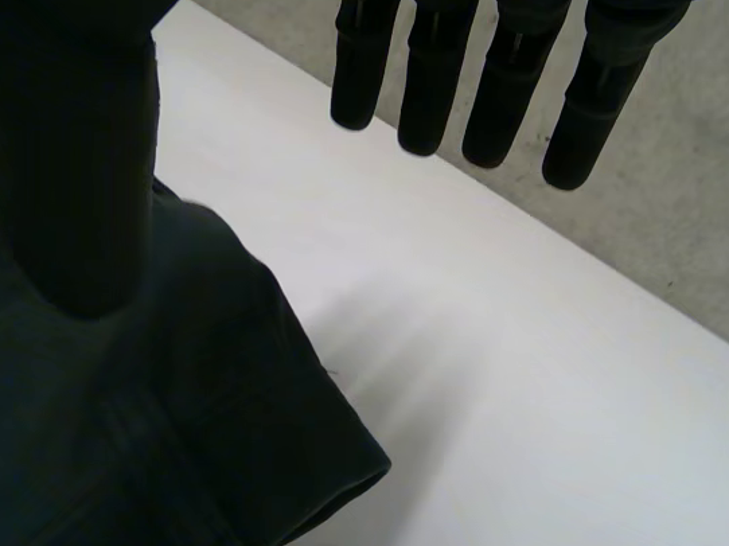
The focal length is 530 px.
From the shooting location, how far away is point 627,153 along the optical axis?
21.04 inches

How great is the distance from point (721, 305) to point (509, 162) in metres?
0.26

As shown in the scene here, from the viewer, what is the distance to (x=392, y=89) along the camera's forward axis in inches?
24.68

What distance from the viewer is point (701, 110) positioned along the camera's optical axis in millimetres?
495

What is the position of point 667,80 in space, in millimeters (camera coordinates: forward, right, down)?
(499, 283, -181)

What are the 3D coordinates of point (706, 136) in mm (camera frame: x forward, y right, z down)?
(499, 320, -128)

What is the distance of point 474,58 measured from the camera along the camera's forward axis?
0.57m

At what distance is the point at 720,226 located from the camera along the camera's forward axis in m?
0.52

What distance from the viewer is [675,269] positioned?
0.55 meters

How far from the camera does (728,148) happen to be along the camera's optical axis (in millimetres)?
495

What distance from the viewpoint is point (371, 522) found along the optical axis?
24.0cm

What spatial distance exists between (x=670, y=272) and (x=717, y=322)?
68mm

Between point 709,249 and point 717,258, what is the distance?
0.48 inches

